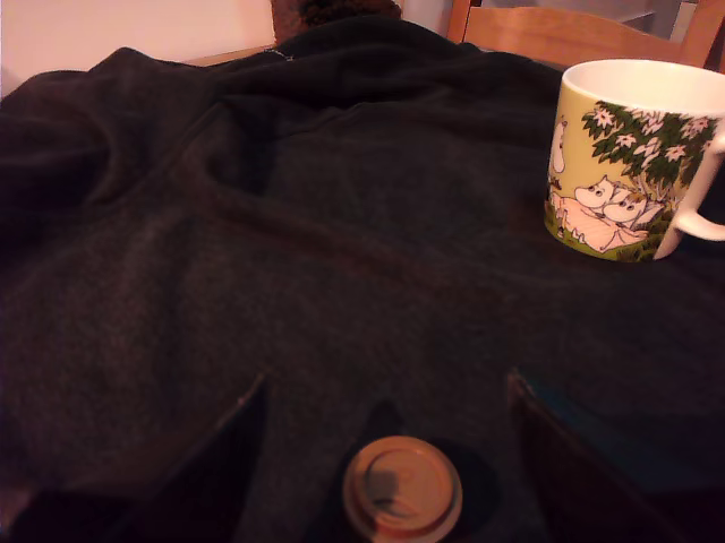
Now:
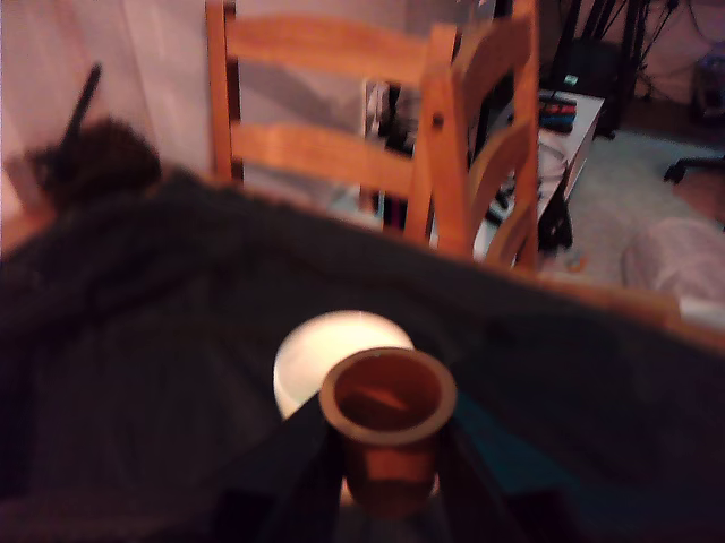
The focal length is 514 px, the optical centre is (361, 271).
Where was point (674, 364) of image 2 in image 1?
out of view
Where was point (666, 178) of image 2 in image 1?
out of view
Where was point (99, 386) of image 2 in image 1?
[337, 132]
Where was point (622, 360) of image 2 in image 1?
out of view
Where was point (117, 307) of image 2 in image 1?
[355, 94]
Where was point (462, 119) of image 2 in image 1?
out of view
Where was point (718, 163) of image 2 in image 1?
out of view
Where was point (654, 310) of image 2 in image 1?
out of view
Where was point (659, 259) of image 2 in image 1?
out of view
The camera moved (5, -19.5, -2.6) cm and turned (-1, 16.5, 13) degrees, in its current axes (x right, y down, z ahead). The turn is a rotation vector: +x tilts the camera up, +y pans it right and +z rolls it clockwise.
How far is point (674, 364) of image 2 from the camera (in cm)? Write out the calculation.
In image 1: out of view, so can't triangulate
Estimated depth ≈ 44.5 cm
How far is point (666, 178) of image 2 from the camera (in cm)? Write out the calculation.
In image 1: out of view, so can't triangulate
Estimated depth ≈ 207.7 cm
